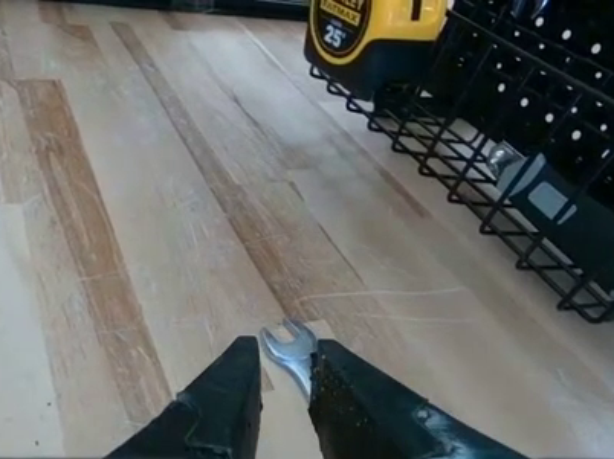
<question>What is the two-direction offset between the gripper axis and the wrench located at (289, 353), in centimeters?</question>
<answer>Right 1.3 cm and down 5.8 cm</answer>
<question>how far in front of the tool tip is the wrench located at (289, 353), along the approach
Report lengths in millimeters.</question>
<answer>108 mm</answer>
